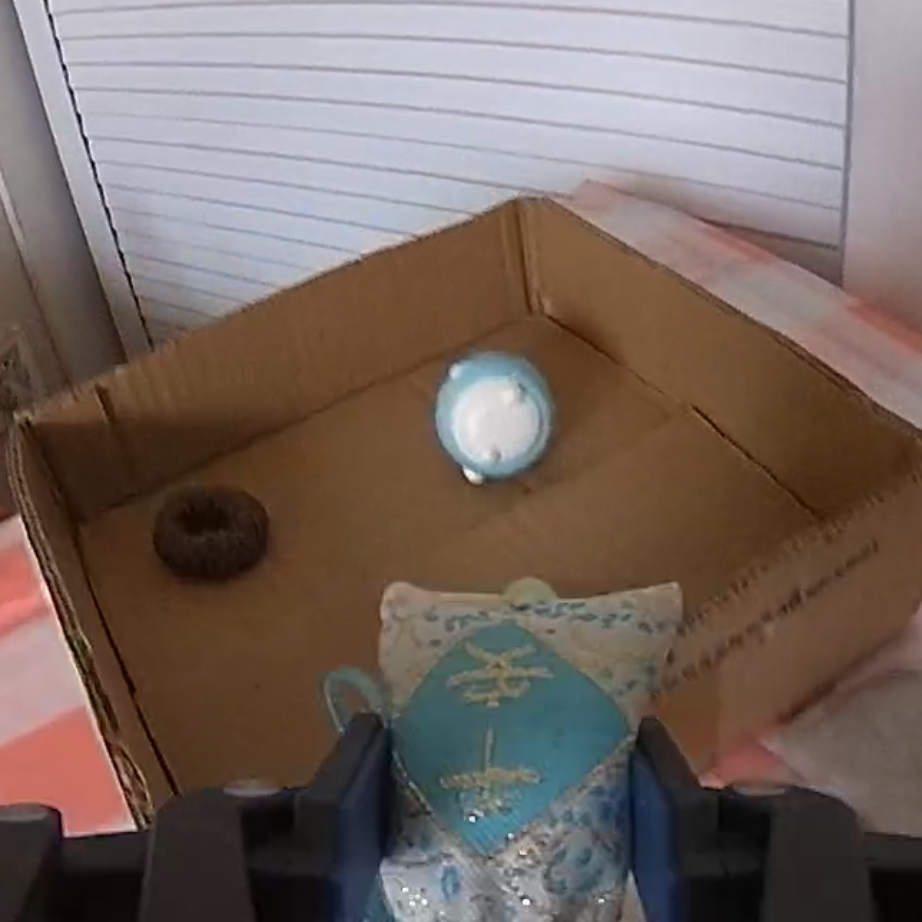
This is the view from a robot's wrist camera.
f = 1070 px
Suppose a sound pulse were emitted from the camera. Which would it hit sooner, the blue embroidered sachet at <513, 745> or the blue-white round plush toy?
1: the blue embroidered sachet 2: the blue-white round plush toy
1
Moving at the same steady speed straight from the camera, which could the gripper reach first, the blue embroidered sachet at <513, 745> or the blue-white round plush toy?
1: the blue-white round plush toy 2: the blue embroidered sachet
2
